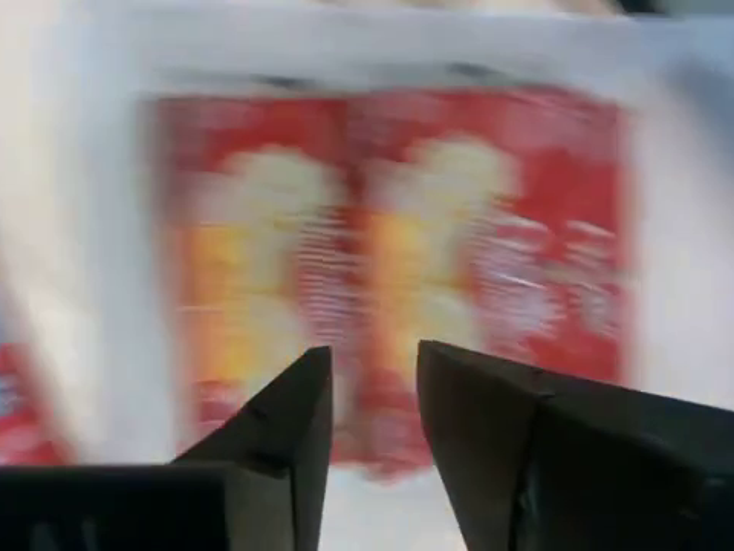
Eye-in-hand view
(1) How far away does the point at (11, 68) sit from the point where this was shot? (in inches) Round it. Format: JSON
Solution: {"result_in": 8}
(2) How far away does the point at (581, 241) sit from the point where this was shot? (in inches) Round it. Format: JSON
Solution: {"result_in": 10}
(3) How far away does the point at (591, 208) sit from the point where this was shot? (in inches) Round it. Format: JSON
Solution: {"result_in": 10}
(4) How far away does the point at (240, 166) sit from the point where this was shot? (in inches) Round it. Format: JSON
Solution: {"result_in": 8}
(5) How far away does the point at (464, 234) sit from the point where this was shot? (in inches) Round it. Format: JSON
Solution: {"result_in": 9}
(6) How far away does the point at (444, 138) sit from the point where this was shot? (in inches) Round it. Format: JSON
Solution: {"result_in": 9}
